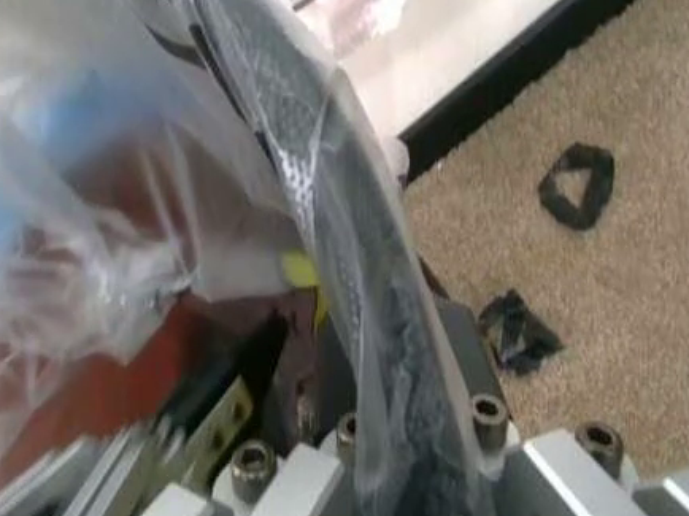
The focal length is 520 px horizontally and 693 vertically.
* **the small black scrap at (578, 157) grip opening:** 55 millimetres
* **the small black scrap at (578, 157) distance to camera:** 475 millimetres
